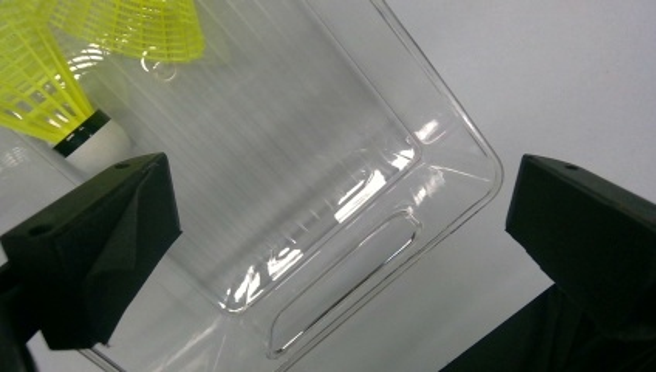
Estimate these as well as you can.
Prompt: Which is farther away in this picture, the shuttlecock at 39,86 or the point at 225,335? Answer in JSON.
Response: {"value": "point at 225,335"}

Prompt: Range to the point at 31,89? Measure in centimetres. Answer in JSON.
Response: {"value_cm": 13.1}

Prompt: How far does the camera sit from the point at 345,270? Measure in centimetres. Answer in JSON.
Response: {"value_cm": 20.6}

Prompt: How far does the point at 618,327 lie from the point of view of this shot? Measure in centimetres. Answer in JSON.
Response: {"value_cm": 6.5}

